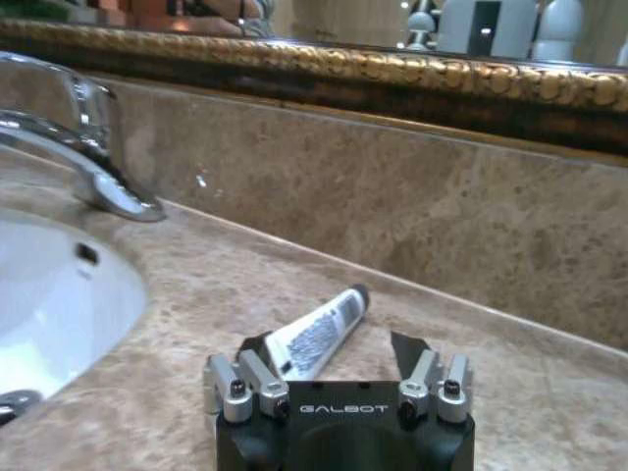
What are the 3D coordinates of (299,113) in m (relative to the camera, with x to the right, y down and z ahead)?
(-0.020, -0.116, 0.382)

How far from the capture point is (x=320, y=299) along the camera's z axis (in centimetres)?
29.6

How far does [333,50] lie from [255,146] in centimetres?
13.3

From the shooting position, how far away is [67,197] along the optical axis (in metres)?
0.436

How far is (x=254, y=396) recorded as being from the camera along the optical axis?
0.129 metres

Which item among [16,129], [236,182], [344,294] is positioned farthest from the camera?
[236,182]

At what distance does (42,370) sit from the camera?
39.6 cm

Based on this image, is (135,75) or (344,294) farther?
(135,75)

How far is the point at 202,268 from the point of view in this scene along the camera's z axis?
31.6 centimetres

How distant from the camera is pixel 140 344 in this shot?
0.681 feet

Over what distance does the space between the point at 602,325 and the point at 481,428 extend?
198 mm

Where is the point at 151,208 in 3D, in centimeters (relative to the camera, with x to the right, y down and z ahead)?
(-21.2, -3.2, 40.8)

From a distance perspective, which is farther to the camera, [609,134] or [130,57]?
[130,57]

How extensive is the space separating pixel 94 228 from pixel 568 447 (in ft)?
1.551

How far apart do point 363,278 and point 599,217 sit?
0.718ft

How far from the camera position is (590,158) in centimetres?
28.1

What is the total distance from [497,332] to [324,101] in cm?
25.5

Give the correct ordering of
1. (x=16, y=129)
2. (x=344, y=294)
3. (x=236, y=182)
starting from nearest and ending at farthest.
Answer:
(x=344, y=294), (x=16, y=129), (x=236, y=182)

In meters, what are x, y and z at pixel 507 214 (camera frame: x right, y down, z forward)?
(0.188, -0.020, 0.311)

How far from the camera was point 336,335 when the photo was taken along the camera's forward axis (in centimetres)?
22.7

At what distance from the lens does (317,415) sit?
0.397 feet

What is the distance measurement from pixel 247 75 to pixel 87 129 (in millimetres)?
197

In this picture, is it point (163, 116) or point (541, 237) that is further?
point (163, 116)
